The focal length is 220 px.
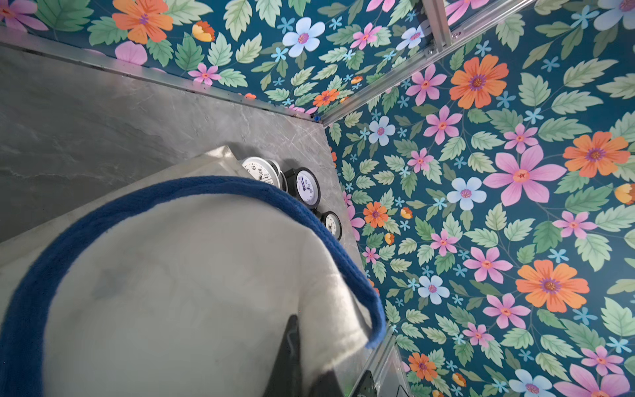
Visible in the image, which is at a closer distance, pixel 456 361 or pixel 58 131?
pixel 58 131

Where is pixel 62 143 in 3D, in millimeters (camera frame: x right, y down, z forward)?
(-300, -66, 270)

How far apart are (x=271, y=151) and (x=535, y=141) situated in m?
0.62

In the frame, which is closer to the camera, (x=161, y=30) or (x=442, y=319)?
(x=161, y=30)

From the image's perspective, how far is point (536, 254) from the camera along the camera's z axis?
21.14 inches

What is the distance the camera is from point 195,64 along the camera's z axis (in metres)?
0.42

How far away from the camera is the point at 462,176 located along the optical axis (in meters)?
0.60

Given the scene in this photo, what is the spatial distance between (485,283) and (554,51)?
53.3 cm

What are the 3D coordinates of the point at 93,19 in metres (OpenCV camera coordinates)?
(-0.287, -0.228, 0.296)

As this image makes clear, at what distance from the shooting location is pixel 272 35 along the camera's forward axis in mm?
417

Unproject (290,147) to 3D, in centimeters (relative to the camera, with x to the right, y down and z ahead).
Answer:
(-4.7, -13.6, 61.3)

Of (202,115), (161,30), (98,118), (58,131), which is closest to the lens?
(58,131)

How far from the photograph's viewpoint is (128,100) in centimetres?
33.7

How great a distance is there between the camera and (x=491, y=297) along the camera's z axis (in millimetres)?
601

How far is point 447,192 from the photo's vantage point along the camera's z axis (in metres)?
0.63

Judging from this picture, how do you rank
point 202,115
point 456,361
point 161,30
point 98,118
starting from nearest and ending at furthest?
point 98,118, point 161,30, point 202,115, point 456,361

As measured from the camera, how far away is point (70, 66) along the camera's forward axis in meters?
0.29

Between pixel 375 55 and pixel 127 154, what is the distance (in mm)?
579

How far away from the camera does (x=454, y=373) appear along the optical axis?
0.68 meters

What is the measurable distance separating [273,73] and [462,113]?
502 millimetres

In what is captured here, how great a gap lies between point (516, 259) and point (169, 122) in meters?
0.83

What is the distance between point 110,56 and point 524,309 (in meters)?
1.01

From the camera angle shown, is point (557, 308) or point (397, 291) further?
point (397, 291)
